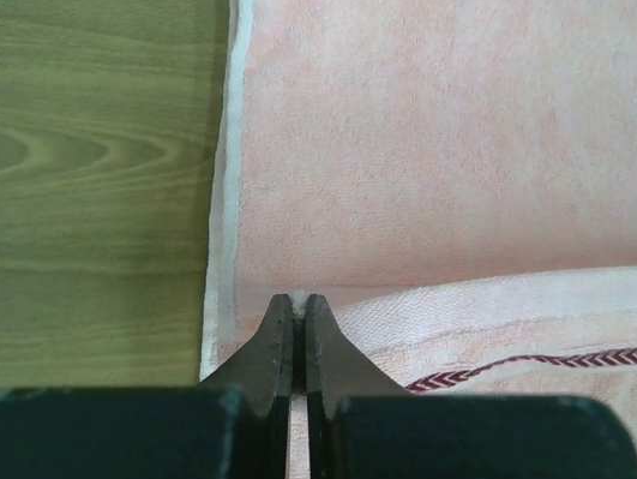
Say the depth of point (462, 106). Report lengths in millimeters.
Roughly 264 mm
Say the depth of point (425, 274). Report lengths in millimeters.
Roughly 253 mm
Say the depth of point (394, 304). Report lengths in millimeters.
Roughly 165 mm
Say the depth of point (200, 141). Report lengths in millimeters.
Roughly 238 mm
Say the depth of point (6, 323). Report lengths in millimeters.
Roughly 215 mm
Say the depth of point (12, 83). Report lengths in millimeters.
Roughly 219 mm
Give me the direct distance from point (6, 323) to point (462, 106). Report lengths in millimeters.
Roughly 259 mm
